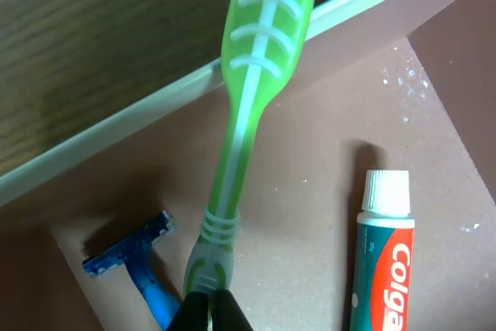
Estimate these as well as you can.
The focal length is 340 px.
Are the gripper fingertips closer than 10 cm to the toothbrush?
yes
Tell me the sideways distance I'd have to cover to line up with the toothpaste tube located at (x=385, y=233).
right 7 cm
How much reach is still needed along the approach axis to get level with the toothpaste tube?
4 cm
